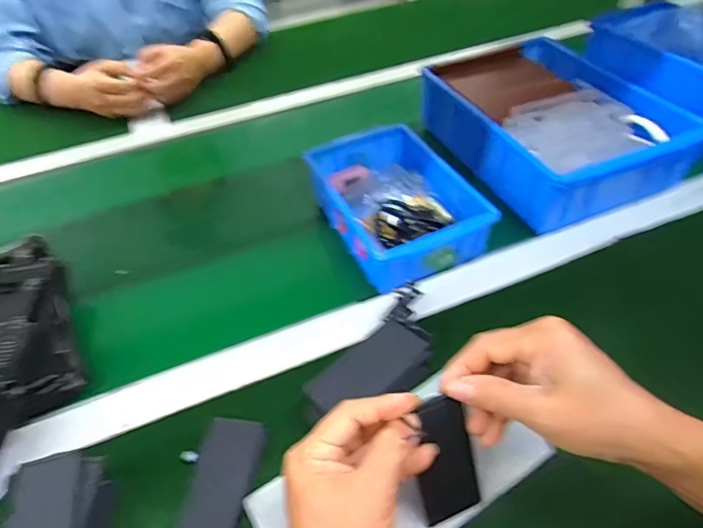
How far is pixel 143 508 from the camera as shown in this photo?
34.9 cm

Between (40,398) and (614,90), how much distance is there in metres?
0.702

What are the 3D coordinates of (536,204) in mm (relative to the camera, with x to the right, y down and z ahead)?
(196, -63, 503)

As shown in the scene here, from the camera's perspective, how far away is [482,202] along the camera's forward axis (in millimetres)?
476

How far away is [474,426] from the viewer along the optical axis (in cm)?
30.0

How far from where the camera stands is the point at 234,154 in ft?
3.505

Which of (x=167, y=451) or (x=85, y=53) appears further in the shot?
(x=85, y=53)

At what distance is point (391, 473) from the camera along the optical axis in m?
0.254

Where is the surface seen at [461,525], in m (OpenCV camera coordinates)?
(0.076, 0.181, 0.330)

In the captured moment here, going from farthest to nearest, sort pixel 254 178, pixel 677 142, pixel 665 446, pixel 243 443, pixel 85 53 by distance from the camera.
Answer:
pixel 254 178 → pixel 85 53 → pixel 677 142 → pixel 243 443 → pixel 665 446

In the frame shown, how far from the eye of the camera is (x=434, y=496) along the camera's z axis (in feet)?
1.110

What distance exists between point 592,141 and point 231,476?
1.674 ft

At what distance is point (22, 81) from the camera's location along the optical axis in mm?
774

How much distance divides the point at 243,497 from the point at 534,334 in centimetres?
23.6

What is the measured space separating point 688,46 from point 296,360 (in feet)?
2.020

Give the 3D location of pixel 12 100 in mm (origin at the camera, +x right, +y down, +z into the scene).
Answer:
(-580, -280, 817)

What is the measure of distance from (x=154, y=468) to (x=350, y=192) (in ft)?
1.174

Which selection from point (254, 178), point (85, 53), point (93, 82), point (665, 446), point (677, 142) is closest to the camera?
point (665, 446)

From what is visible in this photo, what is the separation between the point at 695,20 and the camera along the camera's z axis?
563 millimetres

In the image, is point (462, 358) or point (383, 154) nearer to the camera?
point (462, 358)

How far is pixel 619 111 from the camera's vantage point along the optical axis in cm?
55.0

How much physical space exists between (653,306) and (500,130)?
0.311 metres
